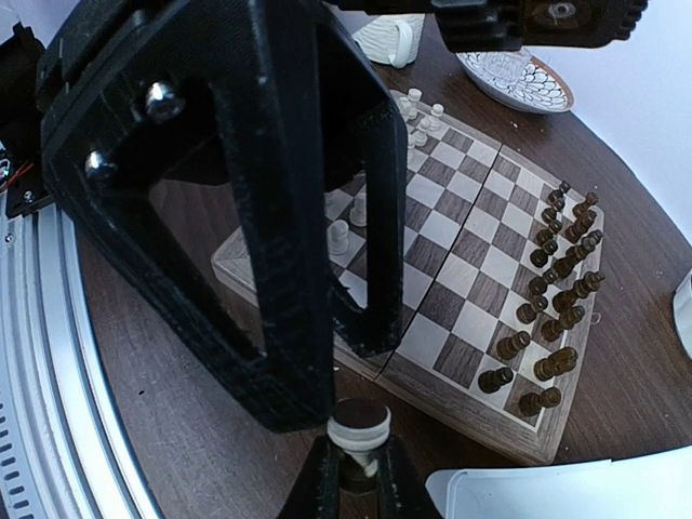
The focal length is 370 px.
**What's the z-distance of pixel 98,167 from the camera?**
Approx. 5.6 cm.

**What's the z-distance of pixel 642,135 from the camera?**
Approx. 43.6 cm.

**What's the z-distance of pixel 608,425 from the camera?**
Approx. 24.4 cm.

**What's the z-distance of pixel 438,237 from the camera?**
Approx. 28.6 cm.

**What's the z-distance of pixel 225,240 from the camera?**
Approx. 25.8 cm.

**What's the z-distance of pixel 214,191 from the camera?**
Approx. 31.0 cm.

